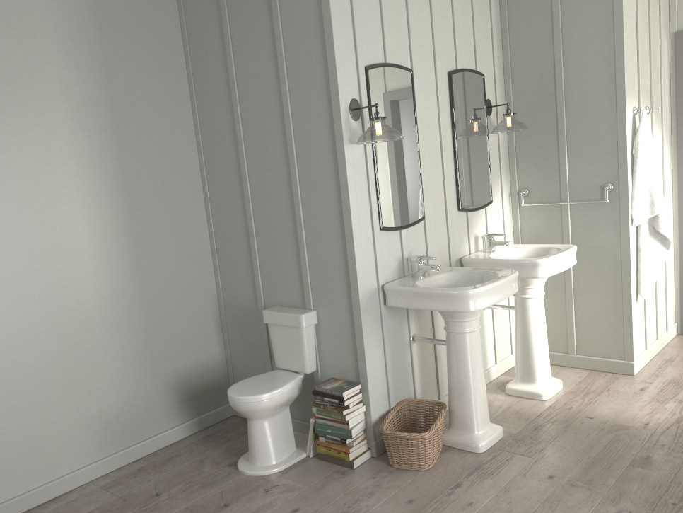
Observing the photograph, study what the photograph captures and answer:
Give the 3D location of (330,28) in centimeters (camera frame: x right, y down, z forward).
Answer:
(-5, -109, 301)

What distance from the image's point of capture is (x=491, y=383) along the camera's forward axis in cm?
423

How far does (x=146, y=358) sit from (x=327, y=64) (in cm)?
194

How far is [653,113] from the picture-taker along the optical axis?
4.32 meters

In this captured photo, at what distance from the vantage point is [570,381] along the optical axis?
414 centimetres

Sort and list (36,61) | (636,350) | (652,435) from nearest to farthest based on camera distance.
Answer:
(36,61) → (652,435) → (636,350)

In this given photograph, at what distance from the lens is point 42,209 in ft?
10.2

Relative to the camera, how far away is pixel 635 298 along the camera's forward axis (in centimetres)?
416

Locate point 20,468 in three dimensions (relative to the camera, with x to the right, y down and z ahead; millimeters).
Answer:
(-1618, 1065, 3030)

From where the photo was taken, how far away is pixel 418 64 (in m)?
3.57

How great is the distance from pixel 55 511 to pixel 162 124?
2.18 metres

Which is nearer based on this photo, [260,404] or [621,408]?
[260,404]

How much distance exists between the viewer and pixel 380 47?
331 cm

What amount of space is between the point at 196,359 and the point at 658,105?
11.6 feet

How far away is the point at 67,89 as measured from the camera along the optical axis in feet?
10.5

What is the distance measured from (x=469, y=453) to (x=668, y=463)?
2.98ft

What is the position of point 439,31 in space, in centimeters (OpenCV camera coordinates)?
(57, -131, 373)

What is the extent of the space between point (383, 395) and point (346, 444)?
34 centimetres

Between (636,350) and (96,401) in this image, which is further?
(636,350)

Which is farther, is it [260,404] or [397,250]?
[397,250]

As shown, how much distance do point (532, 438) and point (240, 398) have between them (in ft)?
5.15

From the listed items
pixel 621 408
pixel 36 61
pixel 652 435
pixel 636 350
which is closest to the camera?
pixel 36 61

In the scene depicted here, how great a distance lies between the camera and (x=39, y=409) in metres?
3.10
